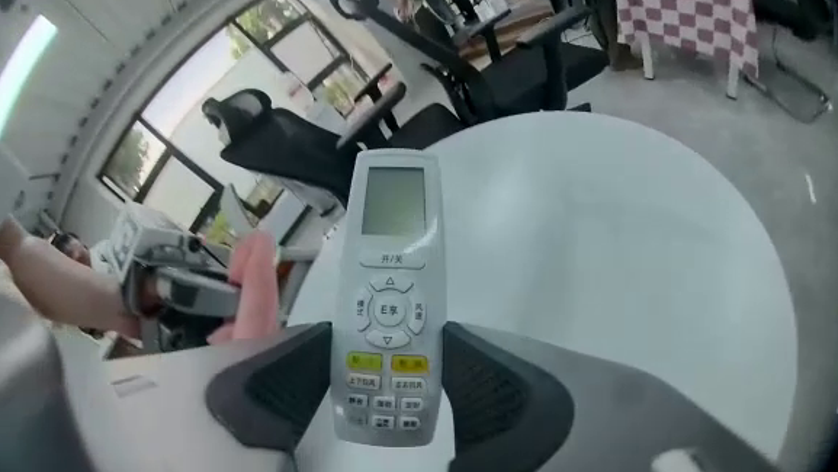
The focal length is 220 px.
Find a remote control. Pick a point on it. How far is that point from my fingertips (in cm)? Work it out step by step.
Where the fingertips would meet: pixel (376, 320), depth ≈ 10.7 cm
Remote control: pixel (389, 315), depth ≈ 8.9 cm
Ahead = object depth − fingertip depth = 8.9 − 10.7 = -1.8 cm
Right of the fingertips ≈ 0.7 cm
Down from the fingertips ≈ -1.1 cm
Total distance = √(ahead² + right² + down²) = √((-1.8)² + 0.7² + (-1.1)²) = 2.2 cm
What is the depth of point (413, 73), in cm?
263.8
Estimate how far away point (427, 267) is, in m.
0.096
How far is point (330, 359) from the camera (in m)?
0.085
